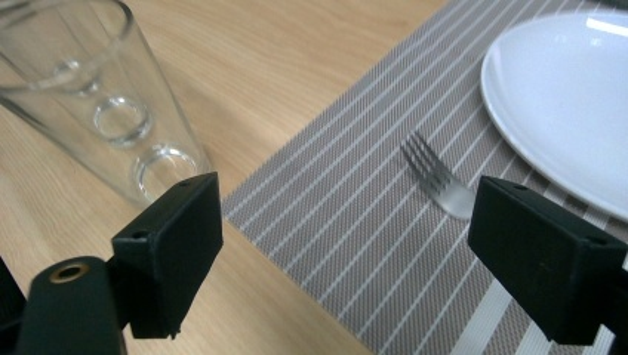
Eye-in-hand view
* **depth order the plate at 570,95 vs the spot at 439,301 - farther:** the plate at 570,95
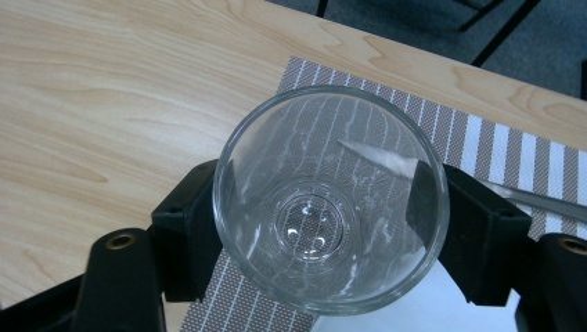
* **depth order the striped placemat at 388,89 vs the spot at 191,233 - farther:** the striped placemat at 388,89
